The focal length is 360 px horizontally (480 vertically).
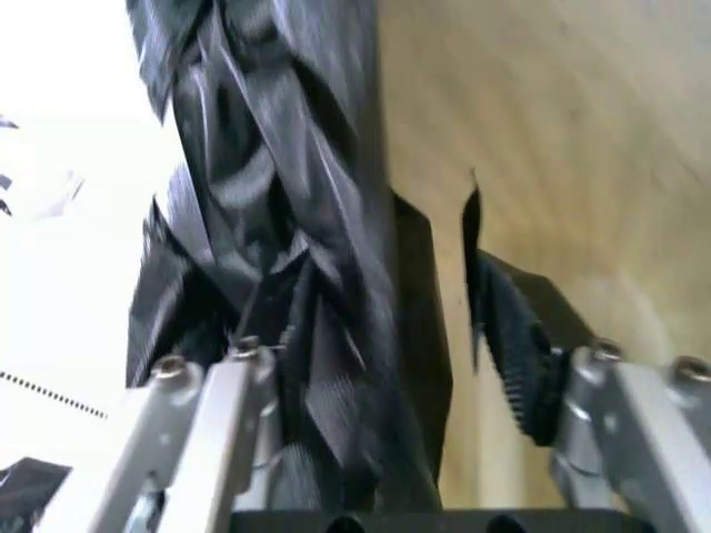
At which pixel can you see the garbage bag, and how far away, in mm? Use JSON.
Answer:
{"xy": [299, 279], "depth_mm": 113}

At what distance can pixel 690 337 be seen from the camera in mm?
406
